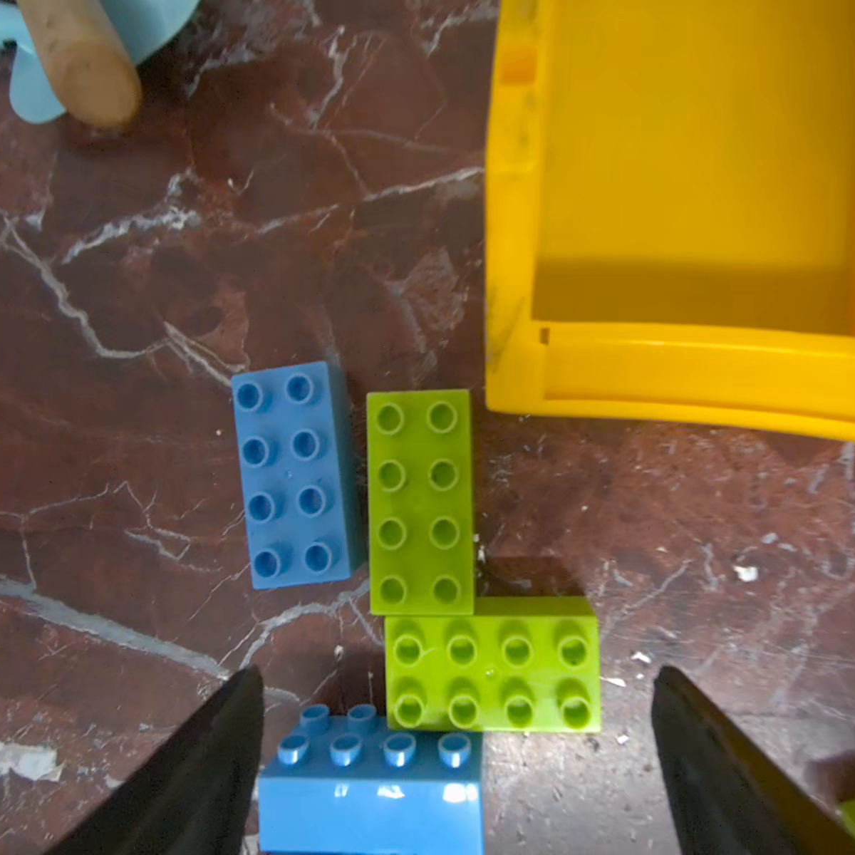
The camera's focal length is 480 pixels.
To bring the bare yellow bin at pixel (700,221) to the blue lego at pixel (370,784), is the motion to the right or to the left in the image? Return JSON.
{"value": "left"}
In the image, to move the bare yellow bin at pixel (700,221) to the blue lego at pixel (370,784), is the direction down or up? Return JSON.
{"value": "down"}
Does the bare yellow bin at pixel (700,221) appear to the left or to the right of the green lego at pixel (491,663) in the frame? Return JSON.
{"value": "right"}
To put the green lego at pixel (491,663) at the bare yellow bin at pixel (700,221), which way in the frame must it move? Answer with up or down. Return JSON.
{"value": "up"}
